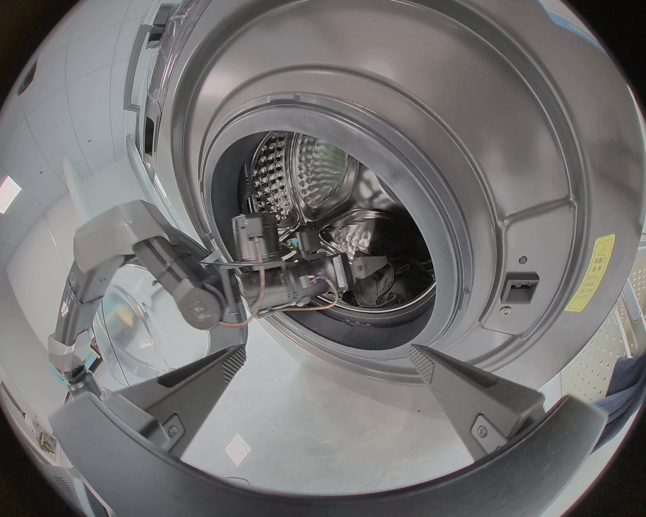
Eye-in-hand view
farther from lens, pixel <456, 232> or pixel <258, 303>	pixel <258, 303>
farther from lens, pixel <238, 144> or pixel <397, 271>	pixel <397, 271>
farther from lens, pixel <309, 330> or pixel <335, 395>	pixel <335, 395>
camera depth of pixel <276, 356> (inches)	25.7
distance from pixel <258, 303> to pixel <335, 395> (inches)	17.9
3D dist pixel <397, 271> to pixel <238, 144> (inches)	12.8
